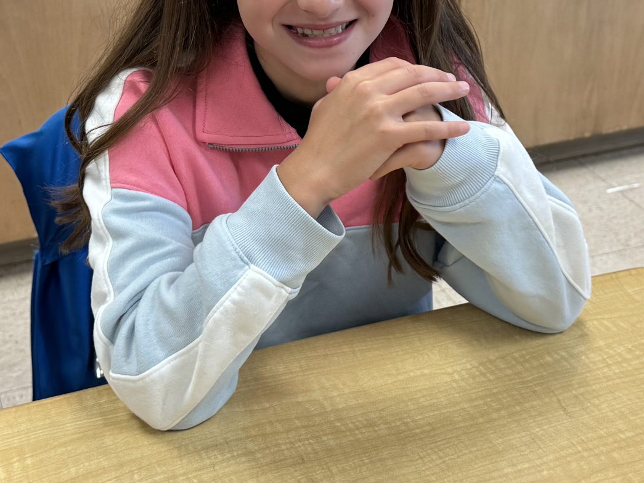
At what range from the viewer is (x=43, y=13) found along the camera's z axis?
2.25 metres

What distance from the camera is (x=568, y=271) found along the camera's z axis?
43.4 inches

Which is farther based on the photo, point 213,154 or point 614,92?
point 614,92

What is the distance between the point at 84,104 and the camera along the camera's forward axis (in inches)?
47.2

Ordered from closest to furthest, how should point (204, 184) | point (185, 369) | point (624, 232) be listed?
point (185, 369) → point (204, 184) → point (624, 232)

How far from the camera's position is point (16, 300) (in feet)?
8.21

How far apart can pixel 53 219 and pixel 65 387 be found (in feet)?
0.69

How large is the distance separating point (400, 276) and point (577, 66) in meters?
1.75

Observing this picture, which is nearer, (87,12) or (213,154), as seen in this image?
(213,154)

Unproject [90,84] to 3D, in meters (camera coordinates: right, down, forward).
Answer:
(-0.25, -0.17, 1.20)

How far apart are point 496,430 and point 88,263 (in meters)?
0.47

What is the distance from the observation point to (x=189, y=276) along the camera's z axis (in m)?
0.99

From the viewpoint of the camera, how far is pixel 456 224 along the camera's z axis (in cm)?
107

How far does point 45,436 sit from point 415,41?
567 millimetres

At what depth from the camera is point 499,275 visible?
1.07 m

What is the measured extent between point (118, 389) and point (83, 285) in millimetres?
304

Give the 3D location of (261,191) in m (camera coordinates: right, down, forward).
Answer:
(-0.05, -0.04, 0.96)

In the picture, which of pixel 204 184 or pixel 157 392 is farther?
pixel 204 184

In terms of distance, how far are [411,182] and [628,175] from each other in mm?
2123

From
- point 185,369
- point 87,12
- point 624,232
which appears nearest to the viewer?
point 185,369

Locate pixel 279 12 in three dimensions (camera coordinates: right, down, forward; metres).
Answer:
(-0.04, -0.23, 1.10)

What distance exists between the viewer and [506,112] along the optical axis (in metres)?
2.84

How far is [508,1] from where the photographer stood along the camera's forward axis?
2.66 metres
